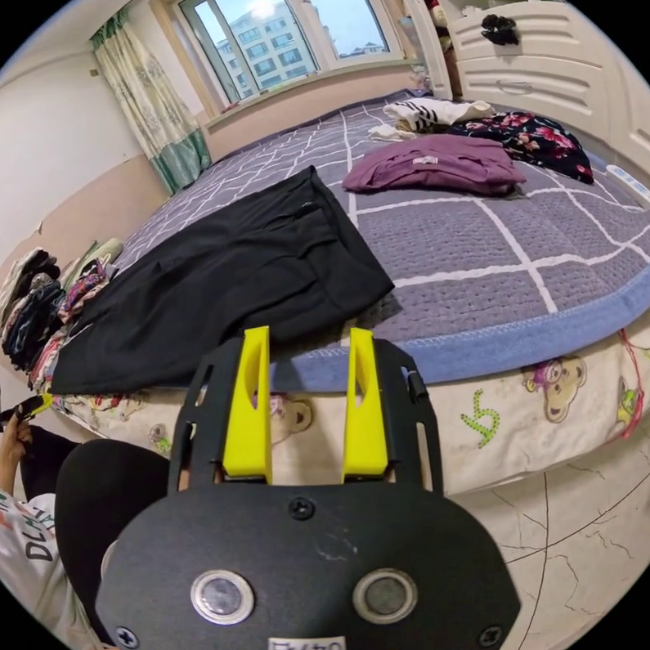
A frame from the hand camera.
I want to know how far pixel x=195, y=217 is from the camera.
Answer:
About 0.806 m.
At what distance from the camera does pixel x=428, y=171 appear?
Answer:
About 0.354 m.
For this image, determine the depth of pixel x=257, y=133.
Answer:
About 1.850 m.
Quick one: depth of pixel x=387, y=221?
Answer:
About 0.348 m.
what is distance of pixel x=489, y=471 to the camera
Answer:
About 0.134 m.
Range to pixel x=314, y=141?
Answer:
About 1.088 m.
